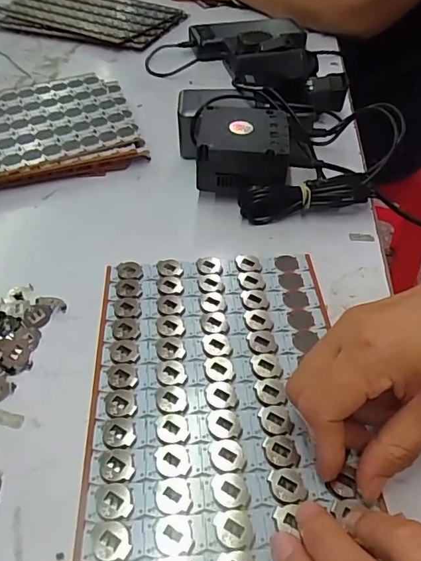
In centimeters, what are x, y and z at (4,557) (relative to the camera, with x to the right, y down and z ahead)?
(-10.0, 13.5, 23.6)

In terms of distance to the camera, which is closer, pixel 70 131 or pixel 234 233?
pixel 234 233

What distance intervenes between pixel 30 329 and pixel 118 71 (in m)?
0.41

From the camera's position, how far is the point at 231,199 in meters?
0.41

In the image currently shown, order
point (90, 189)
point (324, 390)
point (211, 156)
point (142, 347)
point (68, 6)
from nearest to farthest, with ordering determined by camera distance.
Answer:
point (324, 390), point (142, 347), point (211, 156), point (90, 189), point (68, 6)

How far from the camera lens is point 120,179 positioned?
442 millimetres

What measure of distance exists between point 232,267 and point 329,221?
103mm

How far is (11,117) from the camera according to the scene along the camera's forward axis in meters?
0.49

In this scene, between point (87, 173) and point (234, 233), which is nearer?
point (234, 233)

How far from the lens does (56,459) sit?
0.27 meters

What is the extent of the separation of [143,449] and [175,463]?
2.1 centimetres

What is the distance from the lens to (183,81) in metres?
0.58

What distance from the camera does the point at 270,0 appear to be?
2.366 feet

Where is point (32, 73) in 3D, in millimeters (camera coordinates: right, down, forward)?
(-234, -273, 612)

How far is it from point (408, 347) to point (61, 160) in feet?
1.14

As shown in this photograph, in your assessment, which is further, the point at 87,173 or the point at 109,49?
the point at 109,49

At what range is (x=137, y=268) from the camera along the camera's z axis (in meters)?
0.36

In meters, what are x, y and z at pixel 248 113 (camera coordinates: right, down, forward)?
(0.034, -0.150, 0.415)

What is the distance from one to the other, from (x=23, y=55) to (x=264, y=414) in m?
0.61

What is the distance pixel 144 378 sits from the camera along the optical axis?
297 millimetres

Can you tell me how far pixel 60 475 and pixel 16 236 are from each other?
210 millimetres

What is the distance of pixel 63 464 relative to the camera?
0.27 metres

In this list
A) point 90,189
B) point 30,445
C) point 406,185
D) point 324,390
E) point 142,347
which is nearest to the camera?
point 324,390
